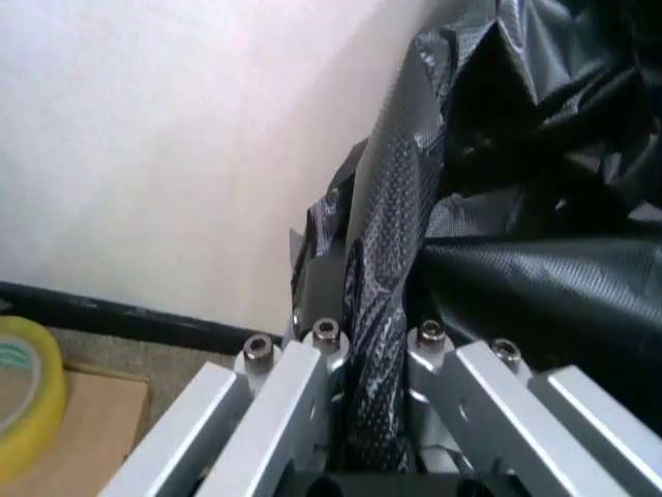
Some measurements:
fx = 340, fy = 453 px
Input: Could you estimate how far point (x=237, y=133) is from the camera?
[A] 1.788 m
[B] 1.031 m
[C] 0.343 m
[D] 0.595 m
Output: C
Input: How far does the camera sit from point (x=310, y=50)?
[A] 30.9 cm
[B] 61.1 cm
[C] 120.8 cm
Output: A
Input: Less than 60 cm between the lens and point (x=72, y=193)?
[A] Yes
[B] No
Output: A
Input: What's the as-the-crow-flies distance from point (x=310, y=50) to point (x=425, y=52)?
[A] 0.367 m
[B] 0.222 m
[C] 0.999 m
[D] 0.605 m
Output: B
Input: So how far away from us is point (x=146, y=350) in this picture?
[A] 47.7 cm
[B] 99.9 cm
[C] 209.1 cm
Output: A
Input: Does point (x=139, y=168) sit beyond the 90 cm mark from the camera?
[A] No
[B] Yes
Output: A
